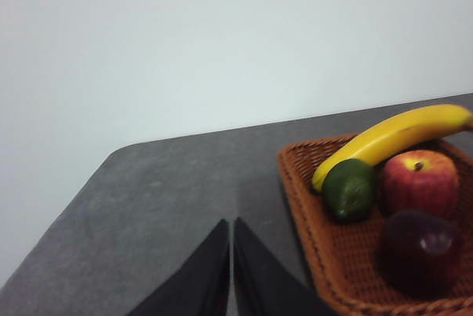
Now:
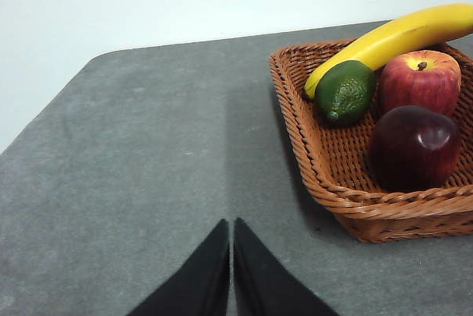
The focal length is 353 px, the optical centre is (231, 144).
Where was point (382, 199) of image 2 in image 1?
[393, 312]
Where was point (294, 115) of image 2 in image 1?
[304, 218]
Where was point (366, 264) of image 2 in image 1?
out of view
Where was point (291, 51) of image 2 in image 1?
[297, 148]
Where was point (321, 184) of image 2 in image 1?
[334, 296]
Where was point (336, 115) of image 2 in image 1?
[344, 212]
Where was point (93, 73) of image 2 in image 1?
[112, 167]
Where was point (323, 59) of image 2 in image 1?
[328, 154]
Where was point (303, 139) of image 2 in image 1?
[314, 244]
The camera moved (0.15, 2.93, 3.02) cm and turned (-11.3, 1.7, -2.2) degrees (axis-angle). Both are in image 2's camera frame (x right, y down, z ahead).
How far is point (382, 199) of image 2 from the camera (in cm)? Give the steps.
Match in image 1: (393, 312)
Lens distortion: small
Without the rotation = (393, 312) rotated by (11.3, -1.7, 2.2) degrees = (365, 237)
Disparity in y = 237 − 199 = 38 px
Pixels from centre = 237 − 144 = 93 px
Depth = (focal length × move down − pixels from centre × move ahead) ÷ disparity = (353 × 2.93 − 93 × 3.02) ÷ 38 = (1034.29 − 280.86) ÷ 38 = 753.43 ÷ 38 = 19.8 cm
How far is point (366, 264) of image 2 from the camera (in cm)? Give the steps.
Match in image 1: out of view, so can't triangulate
Depth ≈ 24.0 cm
